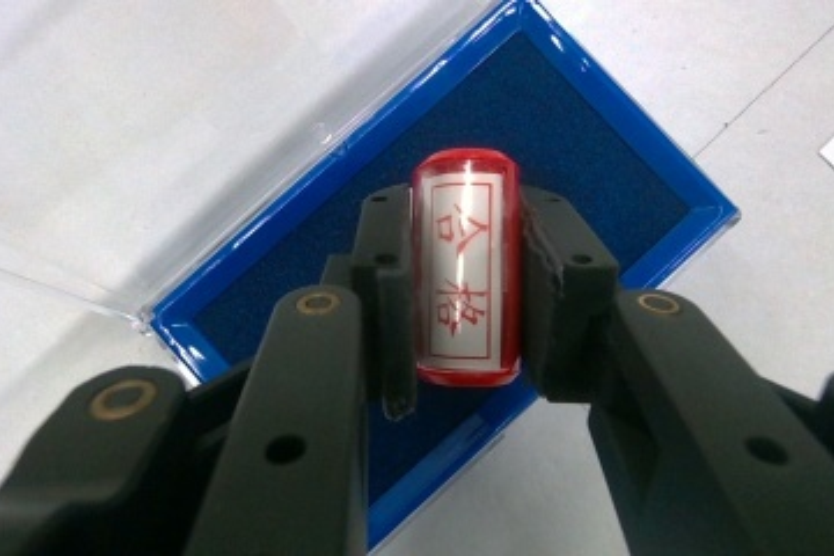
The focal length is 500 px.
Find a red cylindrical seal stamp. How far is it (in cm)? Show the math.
Pixel: (464, 179)
Edges: (466, 149), (466, 385)
Apparent size = 385 - 149 = 236 px
Actual size ≈ 4.8 cm
Depth = focal length × actual size / apparent size = 500 × 4.8 / 236 = 10.2 cm
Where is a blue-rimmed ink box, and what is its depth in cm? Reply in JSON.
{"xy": [517, 96], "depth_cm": 13.2}
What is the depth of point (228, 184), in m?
0.145
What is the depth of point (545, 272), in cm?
8.9
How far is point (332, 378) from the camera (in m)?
0.064
